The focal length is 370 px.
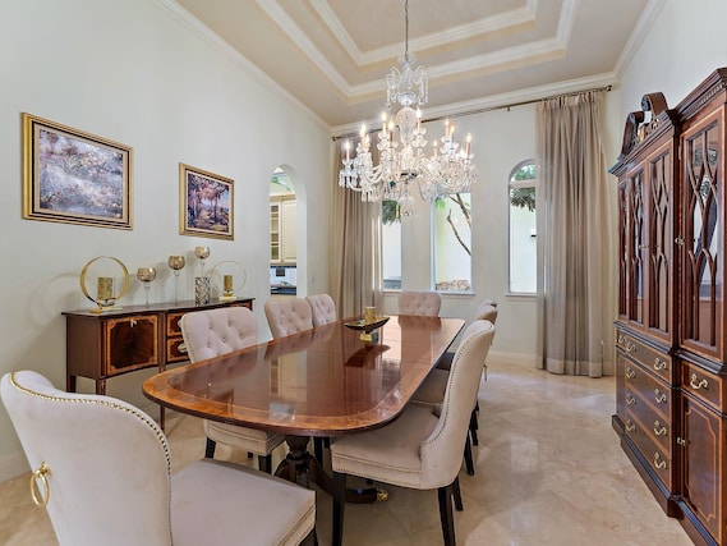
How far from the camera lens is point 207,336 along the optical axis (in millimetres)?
1968

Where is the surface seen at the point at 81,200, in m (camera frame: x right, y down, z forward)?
(-1.89, -0.49, 2.36)

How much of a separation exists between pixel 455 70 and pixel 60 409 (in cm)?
474

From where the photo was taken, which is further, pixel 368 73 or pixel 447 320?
pixel 368 73

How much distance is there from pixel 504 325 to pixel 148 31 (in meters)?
4.77

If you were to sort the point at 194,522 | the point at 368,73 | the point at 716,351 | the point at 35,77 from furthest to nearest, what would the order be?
1. the point at 368,73
2. the point at 35,77
3. the point at 716,351
4. the point at 194,522

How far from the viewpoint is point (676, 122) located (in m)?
1.86

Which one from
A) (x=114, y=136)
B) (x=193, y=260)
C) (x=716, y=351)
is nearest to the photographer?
(x=716, y=351)

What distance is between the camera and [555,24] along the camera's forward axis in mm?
3636

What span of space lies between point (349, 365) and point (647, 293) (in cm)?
178

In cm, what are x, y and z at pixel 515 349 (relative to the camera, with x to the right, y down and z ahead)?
(191, 97, 472)

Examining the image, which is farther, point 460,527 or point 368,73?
point 368,73

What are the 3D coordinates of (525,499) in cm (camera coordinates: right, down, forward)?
(84, 118, 195)

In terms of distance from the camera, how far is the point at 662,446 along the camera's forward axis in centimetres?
195

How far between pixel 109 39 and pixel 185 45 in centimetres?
74

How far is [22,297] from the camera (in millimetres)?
2065

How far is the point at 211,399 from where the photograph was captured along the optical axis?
130 cm

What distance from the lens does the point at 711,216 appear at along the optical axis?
5.33ft

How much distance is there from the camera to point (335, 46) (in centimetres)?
391

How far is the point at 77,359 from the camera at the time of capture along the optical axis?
2239 mm

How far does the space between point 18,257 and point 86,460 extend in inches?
80.4

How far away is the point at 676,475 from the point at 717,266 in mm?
1040
